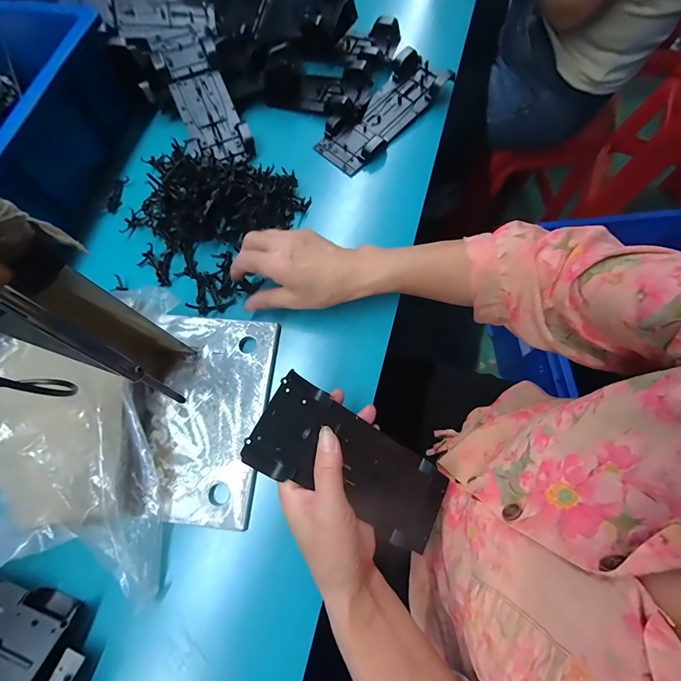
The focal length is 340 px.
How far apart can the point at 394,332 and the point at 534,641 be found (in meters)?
0.448

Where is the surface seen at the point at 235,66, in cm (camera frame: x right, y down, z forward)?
(-14.3, -37.2, 46.0)

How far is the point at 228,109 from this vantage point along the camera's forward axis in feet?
1.442

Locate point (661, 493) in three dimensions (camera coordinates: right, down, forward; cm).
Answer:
(18.0, 8.6, 18.9)

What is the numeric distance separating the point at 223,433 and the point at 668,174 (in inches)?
63.58

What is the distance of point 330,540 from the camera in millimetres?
233

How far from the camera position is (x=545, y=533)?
0.229 meters

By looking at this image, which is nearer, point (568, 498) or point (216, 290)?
point (568, 498)

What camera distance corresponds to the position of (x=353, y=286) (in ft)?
1.037

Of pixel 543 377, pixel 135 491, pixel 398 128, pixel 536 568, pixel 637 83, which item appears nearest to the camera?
pixel 536 568

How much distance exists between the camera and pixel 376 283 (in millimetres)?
316

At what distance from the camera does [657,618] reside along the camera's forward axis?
15.7 centimetres

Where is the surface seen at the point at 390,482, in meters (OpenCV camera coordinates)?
(0.045, 0.128, 0.306)

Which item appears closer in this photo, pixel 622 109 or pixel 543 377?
pixel 543 377

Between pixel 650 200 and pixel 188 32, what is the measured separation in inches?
63.39

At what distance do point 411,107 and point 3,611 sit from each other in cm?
65.4

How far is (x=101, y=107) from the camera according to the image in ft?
1.370

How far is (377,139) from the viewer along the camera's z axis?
423mm

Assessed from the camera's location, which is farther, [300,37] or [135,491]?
[300,37]

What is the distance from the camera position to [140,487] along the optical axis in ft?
0.976

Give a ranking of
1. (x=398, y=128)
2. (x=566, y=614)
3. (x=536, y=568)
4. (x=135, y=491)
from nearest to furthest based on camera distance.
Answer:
(x=566, y=614)
(x=536, y=568)
(x=135, y=491)
(x=398, y=128)

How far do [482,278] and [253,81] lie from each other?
0.410m

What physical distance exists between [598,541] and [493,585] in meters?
0.084
